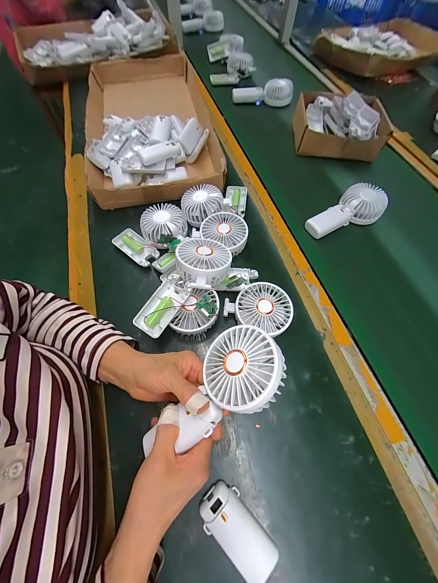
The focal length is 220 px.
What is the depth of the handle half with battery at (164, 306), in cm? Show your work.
Edges: (184, 287), (149, 336)
Physical size ≈ 8.9 cm
Size in the image = sqrt((184 - 149)^2 + (336 - 287)^2) = 60 px
Depth = focal length * physical size / size in the image = 220 * 8.9 / 60 = 32.6 cm
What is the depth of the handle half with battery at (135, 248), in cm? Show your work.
Edges: (122, 231), (156, 259)
Physical size ≈ 8.5 cm
Size in the image = sqrt((156 - 122)^2 + (259 - 231)^2) = 44 px
Depth = focal length * physical size / size in the image = 220 * 8.5 / 44 = 42.5 cm
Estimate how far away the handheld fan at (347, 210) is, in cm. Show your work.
Edges: (316, 239), (382, 189)
Physical size ≈ 16.9 cm
Size in the image = sqrt((382 - 316)^2 + (239 - 189)^2) = 83 px
Depth = focal length * physical size / size in the image = 220 * 16.9 / 83 = 44.8 cm
